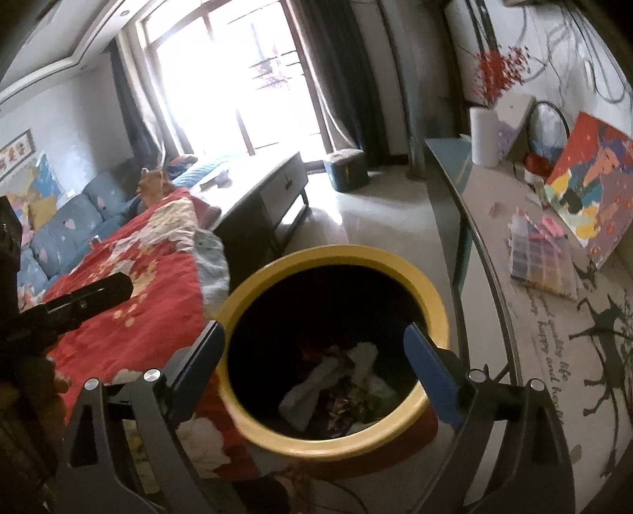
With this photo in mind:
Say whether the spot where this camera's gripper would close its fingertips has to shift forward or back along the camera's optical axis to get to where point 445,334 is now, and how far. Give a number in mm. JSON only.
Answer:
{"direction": "forward", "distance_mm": 66}

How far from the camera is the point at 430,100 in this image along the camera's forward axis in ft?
3.79

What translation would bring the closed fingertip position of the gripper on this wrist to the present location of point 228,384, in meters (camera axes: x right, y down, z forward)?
(-0.093, 0.097, 0.095)

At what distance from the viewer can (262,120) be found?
6.864ft

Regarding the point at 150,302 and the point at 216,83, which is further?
the point at 216,83

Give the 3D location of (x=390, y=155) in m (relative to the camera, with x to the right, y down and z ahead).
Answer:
(0.619, -0.859, 1.782)

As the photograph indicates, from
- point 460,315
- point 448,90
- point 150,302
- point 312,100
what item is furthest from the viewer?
point 312,100

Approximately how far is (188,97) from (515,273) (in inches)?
118.79

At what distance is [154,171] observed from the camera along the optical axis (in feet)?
2.98

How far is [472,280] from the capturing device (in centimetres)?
47.7

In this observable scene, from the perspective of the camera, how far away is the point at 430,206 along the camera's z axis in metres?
1.28

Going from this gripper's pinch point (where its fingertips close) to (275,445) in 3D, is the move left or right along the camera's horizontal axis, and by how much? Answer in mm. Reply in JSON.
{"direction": "left", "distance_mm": 33}

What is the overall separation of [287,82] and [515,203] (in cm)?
214.6

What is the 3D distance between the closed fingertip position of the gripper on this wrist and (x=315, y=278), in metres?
0.22

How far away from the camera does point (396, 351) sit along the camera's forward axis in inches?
13.03

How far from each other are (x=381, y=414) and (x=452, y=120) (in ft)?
5.48

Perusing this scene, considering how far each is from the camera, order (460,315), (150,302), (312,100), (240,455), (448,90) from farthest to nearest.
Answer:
(312,100)
(448,90)
(460,315)
(150,302)
(240,455)

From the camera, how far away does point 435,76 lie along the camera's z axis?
1.04 metres

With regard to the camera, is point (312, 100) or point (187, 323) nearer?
point (187, 323)

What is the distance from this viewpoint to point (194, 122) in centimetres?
217.6

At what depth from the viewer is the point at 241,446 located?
0.492ft

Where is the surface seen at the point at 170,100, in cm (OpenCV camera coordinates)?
(-163.5, -181.7, 194.5)

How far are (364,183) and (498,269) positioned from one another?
147.4cm

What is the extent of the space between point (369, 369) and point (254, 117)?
245.3cm

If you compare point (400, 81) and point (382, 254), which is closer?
point (382, 254)

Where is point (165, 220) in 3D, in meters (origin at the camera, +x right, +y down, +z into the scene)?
(-0.334, -0.089, 0.468)

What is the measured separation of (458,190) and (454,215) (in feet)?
0.23
